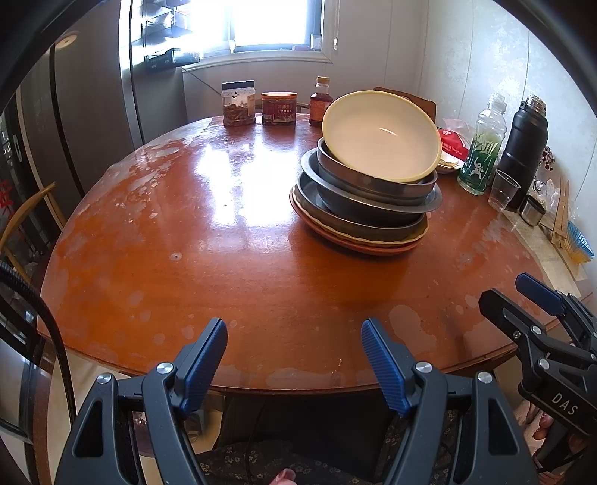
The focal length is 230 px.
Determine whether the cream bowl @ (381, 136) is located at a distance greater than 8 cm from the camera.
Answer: Yes.
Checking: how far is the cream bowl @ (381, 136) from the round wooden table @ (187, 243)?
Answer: 22.5 cm.
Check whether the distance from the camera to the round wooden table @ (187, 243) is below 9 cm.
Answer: No.
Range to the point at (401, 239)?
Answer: 19.0 cm.
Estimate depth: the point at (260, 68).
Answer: 100.9 cm.
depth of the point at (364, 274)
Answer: 20.9 cm.
